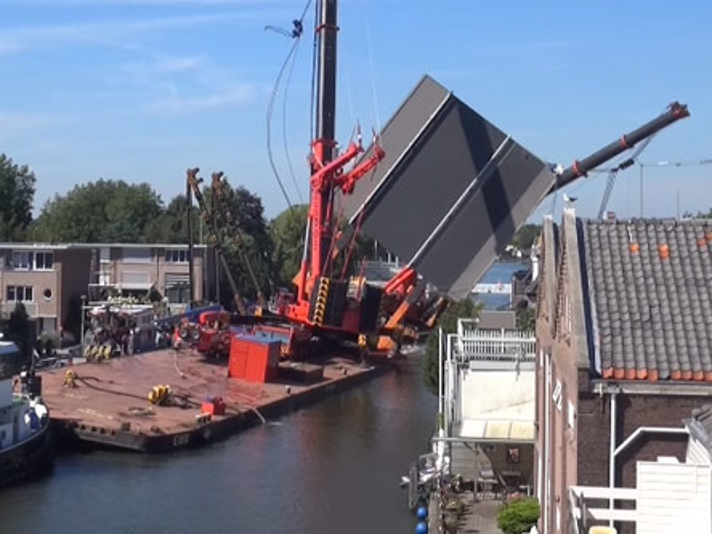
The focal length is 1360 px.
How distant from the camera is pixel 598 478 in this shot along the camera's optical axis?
42.0 ft

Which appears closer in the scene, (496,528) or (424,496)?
(496,528)

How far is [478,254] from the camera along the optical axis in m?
46.8

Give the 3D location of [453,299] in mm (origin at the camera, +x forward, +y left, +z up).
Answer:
(49094, -3500, -1158)

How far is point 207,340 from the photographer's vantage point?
54.2 meters

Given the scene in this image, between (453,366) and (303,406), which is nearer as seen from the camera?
(453,366)

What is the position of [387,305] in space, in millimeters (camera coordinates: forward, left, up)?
(61193, -1407, -1735)

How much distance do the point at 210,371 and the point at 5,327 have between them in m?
8.97

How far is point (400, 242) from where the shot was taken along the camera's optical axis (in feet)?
154

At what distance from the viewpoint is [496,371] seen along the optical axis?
26.6m

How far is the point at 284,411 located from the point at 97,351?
31.3 ft

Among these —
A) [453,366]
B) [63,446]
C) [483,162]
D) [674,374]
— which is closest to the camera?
[674,374]

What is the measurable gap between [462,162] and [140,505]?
64.9 ft

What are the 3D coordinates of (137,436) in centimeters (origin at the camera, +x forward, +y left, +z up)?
(3625, 587, -456)

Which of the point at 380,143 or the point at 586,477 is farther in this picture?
the point at 380,143

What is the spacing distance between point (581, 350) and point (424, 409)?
34.3m

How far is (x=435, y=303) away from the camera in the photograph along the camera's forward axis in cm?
6132

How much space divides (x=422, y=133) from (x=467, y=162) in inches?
70.1

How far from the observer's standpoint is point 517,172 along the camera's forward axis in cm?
4568

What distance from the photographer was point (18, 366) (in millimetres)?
33672

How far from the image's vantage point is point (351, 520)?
27.8 meters

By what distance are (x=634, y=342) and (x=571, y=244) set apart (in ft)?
5.32

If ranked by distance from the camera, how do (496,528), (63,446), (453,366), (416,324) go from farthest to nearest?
(416,324) > (63,446) > (453,366) > (496,528)
